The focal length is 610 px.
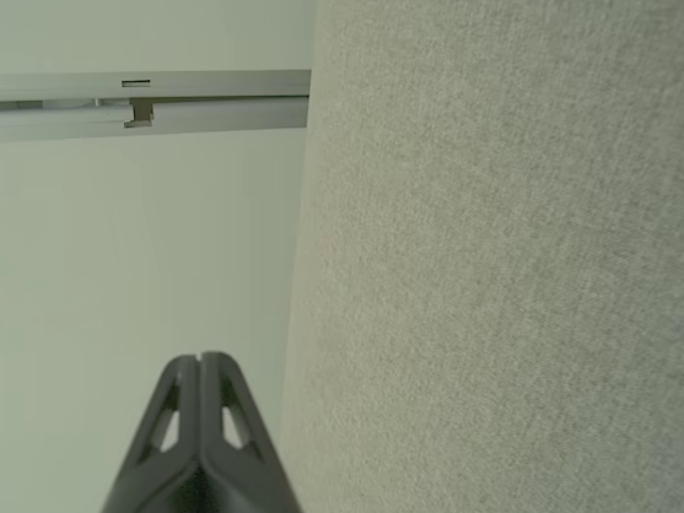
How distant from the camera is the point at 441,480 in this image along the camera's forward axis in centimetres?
26.6

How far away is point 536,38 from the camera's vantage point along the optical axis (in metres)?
0.215

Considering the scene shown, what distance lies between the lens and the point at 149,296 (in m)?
0.879

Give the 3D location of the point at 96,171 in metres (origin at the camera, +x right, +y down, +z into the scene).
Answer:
(-0.322, -0.118, 0.776)

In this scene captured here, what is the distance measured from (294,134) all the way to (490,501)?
2.192 ft

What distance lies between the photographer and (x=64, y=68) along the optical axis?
0.710m

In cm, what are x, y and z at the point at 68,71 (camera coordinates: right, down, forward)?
(-33.0, -23.1, 71.2)

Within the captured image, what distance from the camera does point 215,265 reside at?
2.925 ft

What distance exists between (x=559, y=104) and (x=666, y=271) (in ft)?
0.199

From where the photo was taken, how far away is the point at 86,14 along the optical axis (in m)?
0.694

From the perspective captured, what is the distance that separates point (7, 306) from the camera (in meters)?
0.812

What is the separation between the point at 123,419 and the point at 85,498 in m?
0.206

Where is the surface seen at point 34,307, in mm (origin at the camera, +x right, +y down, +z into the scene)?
(-449, 71, 825)

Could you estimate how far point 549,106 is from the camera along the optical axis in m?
0.210

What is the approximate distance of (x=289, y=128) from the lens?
0.839 metres

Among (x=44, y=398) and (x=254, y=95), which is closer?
(x=254, y=95)

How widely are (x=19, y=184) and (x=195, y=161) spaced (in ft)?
0.792

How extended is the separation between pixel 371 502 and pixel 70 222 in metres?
0.629

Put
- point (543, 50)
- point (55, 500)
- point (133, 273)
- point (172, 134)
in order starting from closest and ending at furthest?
point (543, 50), point (172, 134), point (133, 273), point (55, 500)

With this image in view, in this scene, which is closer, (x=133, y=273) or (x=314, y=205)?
(x=314, y=205)

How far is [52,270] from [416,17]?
0.696 meters

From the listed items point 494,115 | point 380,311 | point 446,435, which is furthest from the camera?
point 380,311

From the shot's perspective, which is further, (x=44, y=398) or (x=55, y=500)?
(x=55, y=500)
